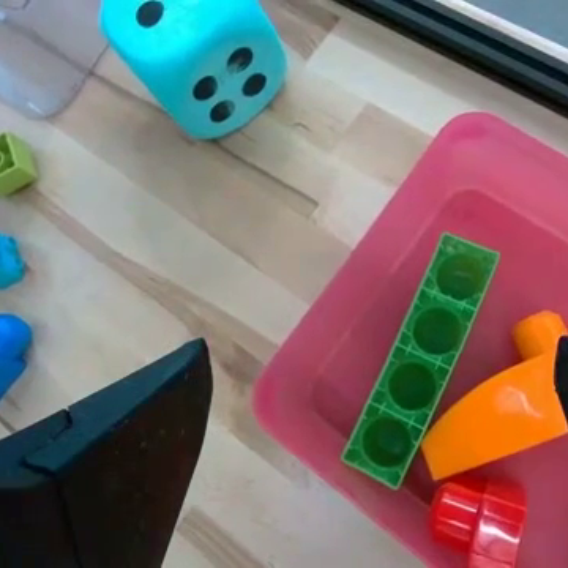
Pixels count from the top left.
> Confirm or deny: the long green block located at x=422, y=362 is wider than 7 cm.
No
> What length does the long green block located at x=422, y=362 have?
Roughly 12.7 cm at its longest.
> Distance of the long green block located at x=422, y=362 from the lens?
The long green block located at x=422, y=362 sits about 25.6 cm away.
